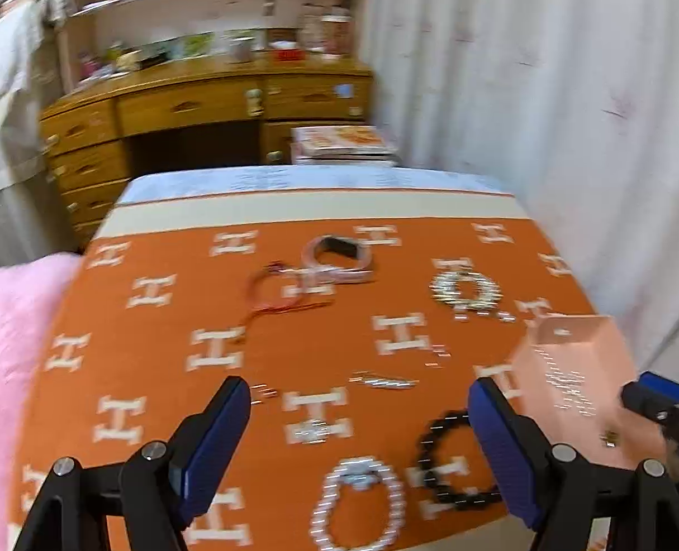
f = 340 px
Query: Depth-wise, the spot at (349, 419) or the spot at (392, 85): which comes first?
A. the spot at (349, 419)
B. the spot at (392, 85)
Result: A
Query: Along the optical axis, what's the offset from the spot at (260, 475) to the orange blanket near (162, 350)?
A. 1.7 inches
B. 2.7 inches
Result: B
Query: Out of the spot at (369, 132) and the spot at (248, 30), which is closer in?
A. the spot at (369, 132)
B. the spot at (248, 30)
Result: A
